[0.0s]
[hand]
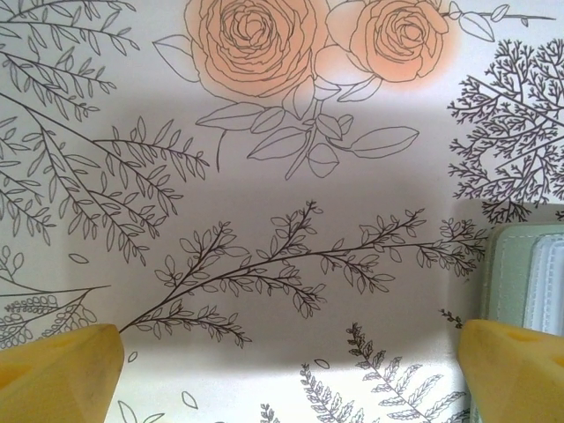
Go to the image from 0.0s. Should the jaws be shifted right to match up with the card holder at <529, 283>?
yes
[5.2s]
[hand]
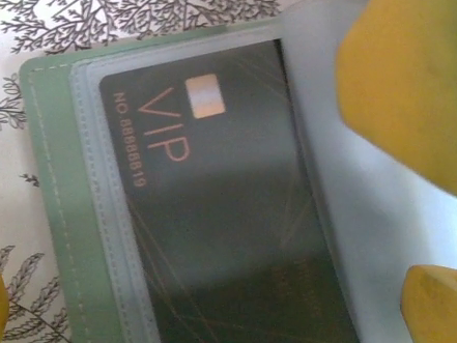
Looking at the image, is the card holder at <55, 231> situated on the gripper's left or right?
My answer: left.
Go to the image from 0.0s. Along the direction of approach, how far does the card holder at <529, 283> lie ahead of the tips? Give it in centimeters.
It's 1.2 centimeters.
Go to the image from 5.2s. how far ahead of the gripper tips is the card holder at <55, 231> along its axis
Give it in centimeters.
It's 1.1 centimeters.
